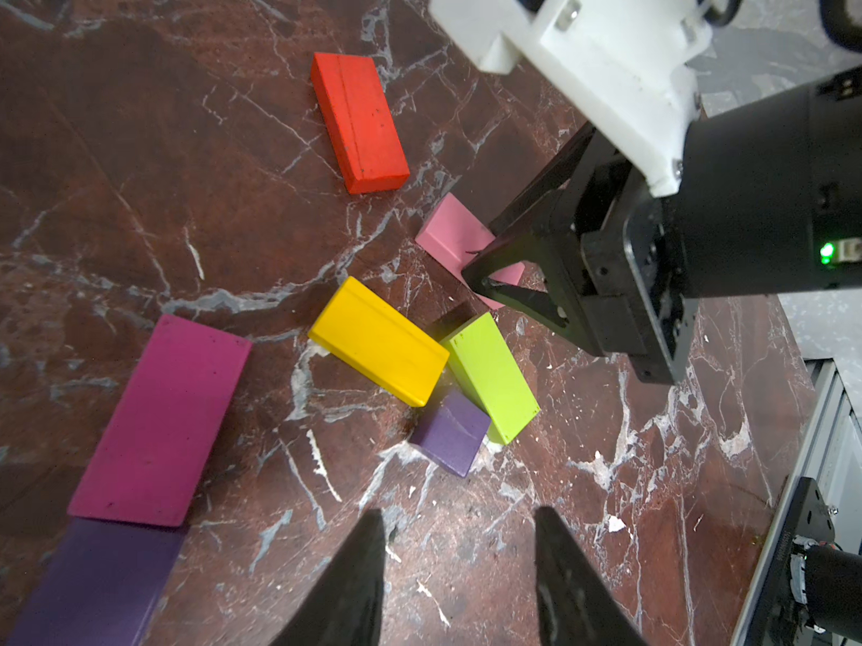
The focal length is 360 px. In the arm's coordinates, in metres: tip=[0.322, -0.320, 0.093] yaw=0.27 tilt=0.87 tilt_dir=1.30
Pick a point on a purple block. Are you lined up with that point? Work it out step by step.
Purple block: pixel (94, 597)
Going straight down, the gripper lands at: (366, 484)
Offset right in the picture: about -0.082 m
Offset up in the picture: about -0.020 m
Picture right, in the arm's axes = (cos(yaw), sin(yaw)) = (cos(0.27), sin(0.27)) = (0.964, 0.267)
Picture up, in the arm's axes = (-sin(yaw), cos(yaw)) = (-0.267, 0.964)
Move = offset right * picture right + offset up * picture up = -0.082 * (0.964, 0.267) + (-0.020) * (-0.267, 0.964) = (-0.074, -0.041) m
New position = tip + move = (0.322, -0.320) + (-0.074, -0.041) = (0.248, -0.361) m
Distance to move = sqrt((-0.074)^2 + (-0.041)^2) = 0.085 m
Lined up (within 0.02 m)? 0.085 >= 0.02, so no
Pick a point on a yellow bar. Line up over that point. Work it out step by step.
Yellow bar: pixel (360, 328)
Going straight down, the gripper lands at: (366, 484)
Offset right in the picture: about -0.011 m
Offset up in the picture: about 0.062 m
Picture right, in the arm's axes = (cos(yaw), sin(yaw)) = (cos(0.27), sin(0.27)) = (0.964, 0.267)
Picture up, in the arm's axes = (-sin(yaw), cos(yaw)) = (-0.267, 0.964)
Move = offset right * picture right + offset up * picture up = -0.011 * (0.964, 0.267) + 0.062 * (-0.267, 0.964) = (-0.027, 0.057) m
New position = tip + move = (0.322, -0.320) + (-0.027, 0.057) = (0.295, -0.263) m
Distance to move = sqrt((-0.027)^2 + 0.057^2) = 0.063 m
Lined up before moving (within 0.02 m)? 0.063 >= 0.02, so no
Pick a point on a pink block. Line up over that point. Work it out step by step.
Pink block: pixel (141, 476)
Going straight down, the gripper lands at: (366, 484)
Offset right in the picture: about -0.077 m
Offset up in the picture: about 0.010 m
Picture right, in the arm's axes = (cos(yaw), sin(yaw)) = (cos(0.27), sin(0.27)) = (0.964, 0.267)
Picture up, in the arm's axes = (-sin(yaw), cos(yaw)) = (-0.267, 0.964)
Move = offset right * picture right + offset up * picture up = -0.077 * (0.964, 0.267) + 0.010 * (-0.267, 0.964) = (-0.077, -0.011) m
New position = tip + move = (0.322, -0.320) + (-0.077, -0.011) = (0.245, -0.331) m
Distance to move = sqrt((-0.077)^2 + (-0.011)^2) = 0.078 m
Lined up before moving (within 0.02 m)? 0.078 >= 0.02, so no
